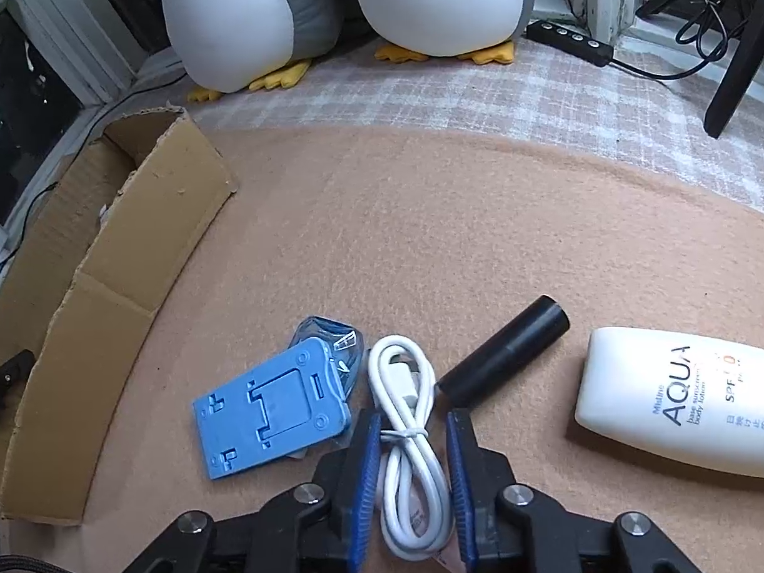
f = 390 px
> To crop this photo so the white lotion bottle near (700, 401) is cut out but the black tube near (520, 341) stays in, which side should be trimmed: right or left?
right
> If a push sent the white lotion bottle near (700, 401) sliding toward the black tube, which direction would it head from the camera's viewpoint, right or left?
left
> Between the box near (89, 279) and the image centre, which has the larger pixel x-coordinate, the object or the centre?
the centre
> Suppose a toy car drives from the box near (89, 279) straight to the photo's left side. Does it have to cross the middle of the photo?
no
